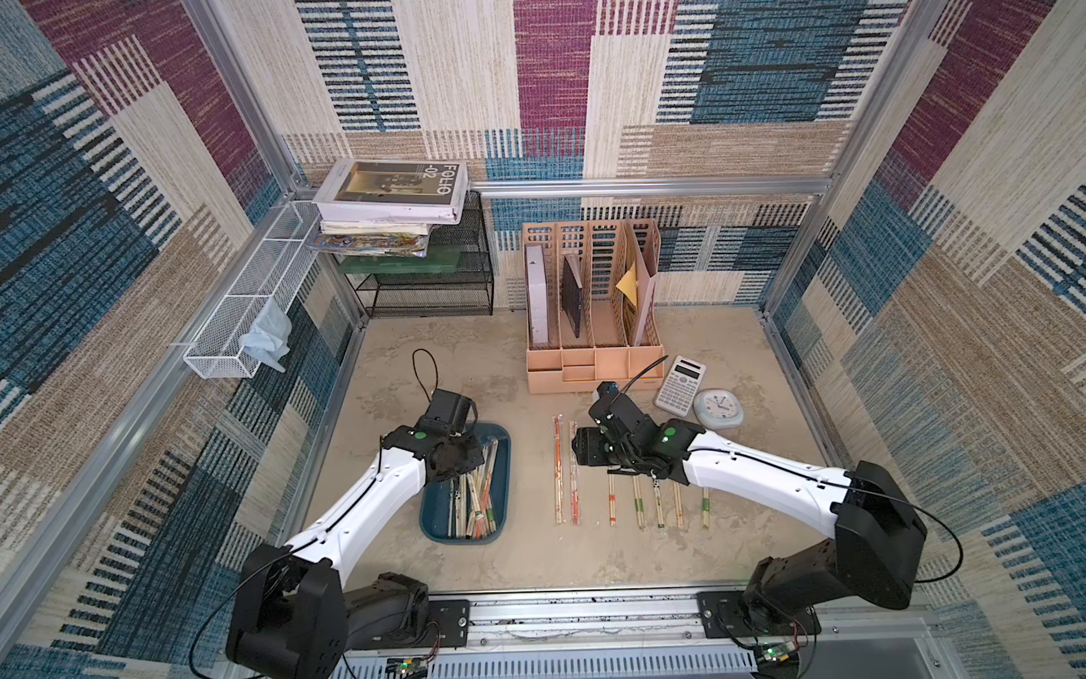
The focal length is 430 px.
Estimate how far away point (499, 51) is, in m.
0.764
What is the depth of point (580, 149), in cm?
91.5
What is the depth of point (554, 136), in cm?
88.7
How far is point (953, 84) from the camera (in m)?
0.695
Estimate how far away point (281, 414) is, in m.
0.919
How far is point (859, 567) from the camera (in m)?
0.439
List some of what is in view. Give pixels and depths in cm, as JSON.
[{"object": "crumpled pale blue cloth", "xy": [271, 327], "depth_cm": 71.3}, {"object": "green folder on rack", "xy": [432, 262], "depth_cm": 97.0}, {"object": "stack of colourful magazines", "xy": [416, 244], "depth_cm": 81.7}, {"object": "white binder in organizer", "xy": [537, 280], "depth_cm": 100.9}, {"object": "black notebook in organizer", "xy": [571, 271], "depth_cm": 107.3}, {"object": "white folio book", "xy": [350, 190], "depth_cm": 84.2}]
